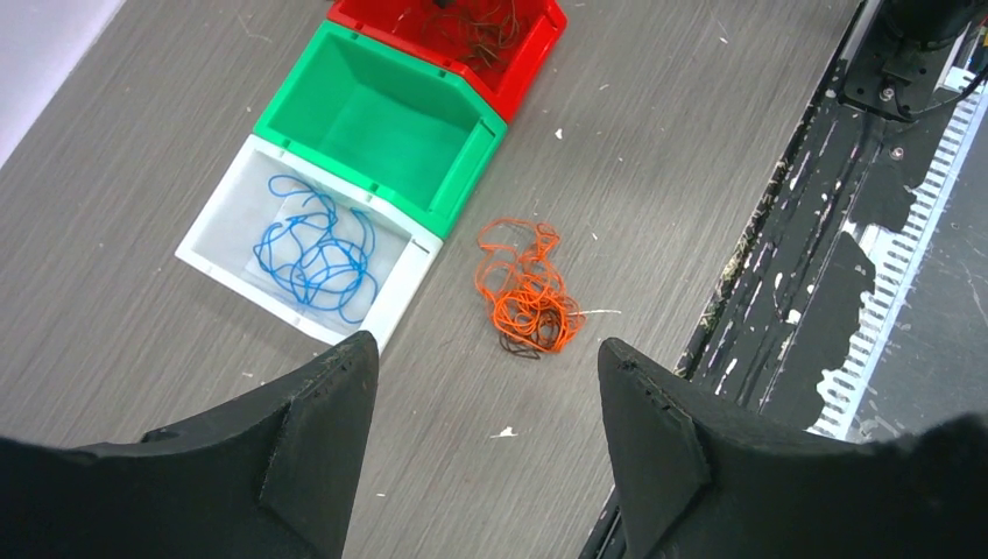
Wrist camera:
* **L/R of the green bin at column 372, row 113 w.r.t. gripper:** left
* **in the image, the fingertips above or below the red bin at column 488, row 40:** below
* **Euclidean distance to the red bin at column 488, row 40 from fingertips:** 17.3 inches
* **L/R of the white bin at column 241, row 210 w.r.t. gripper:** left
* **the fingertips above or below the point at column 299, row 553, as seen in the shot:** above
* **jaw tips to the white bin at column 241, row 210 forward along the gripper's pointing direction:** 9.8 inches
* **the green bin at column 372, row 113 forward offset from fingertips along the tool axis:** 14.6 inches
